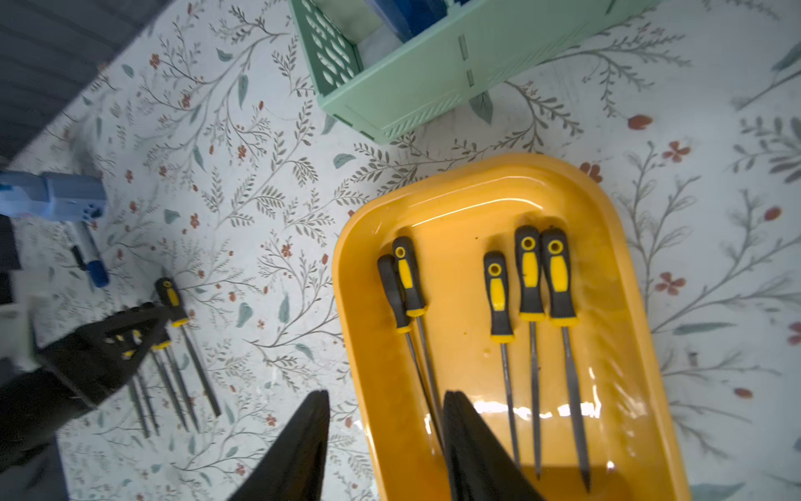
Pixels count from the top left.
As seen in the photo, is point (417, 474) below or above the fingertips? below
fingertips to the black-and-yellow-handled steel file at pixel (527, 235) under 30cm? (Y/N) Y
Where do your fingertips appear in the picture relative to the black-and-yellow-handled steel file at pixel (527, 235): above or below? below
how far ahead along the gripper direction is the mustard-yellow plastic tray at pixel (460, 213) about 14.8cm
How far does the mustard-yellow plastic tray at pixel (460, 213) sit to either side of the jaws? right by 5.5cm
